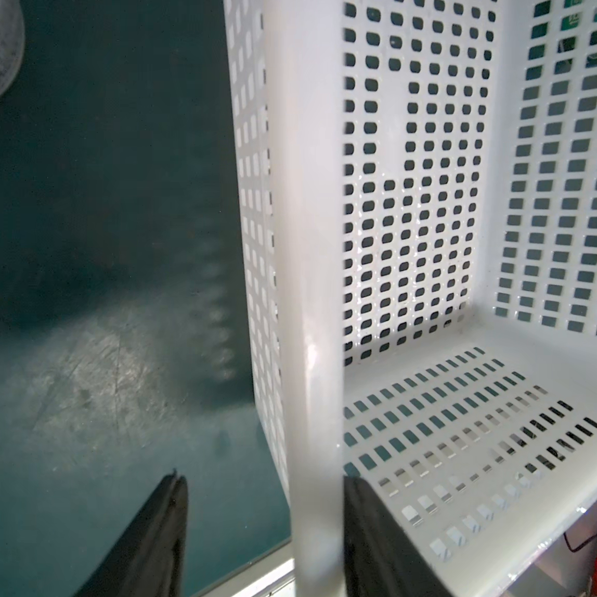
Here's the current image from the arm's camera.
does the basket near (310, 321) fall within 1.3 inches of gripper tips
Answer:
no
